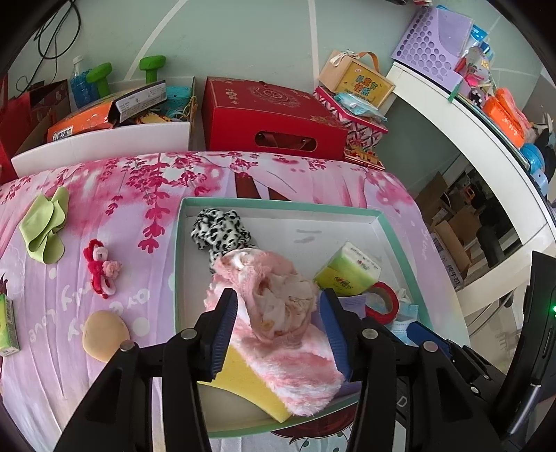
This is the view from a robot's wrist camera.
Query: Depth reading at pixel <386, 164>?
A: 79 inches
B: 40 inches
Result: B: 40 inches
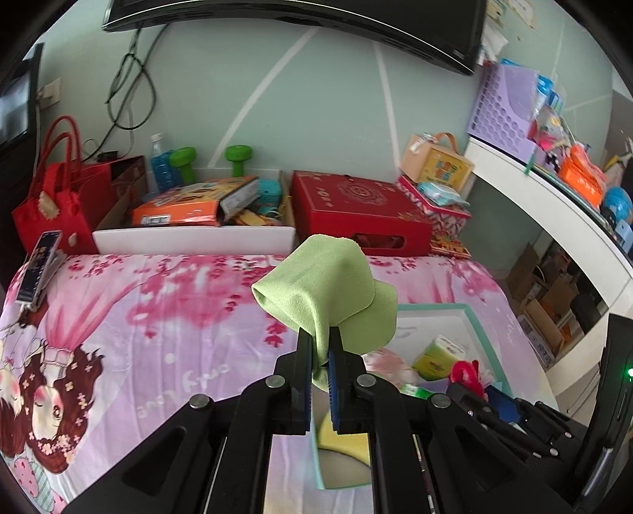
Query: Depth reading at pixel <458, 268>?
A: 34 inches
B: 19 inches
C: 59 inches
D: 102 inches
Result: B: 19 inches
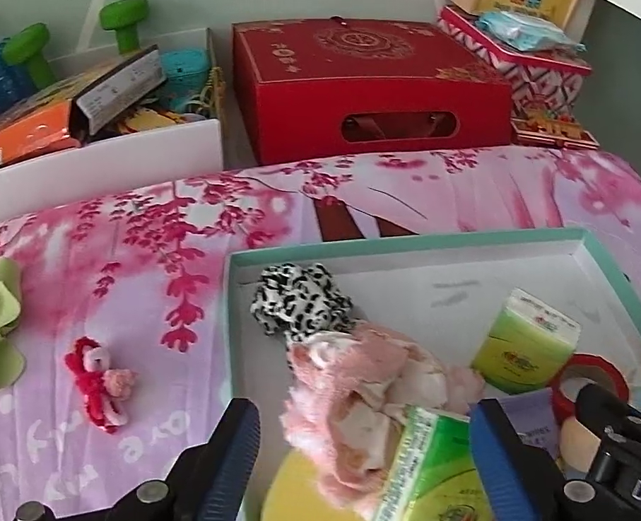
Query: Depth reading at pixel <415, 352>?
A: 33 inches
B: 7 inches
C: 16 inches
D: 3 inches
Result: B: 7 inches
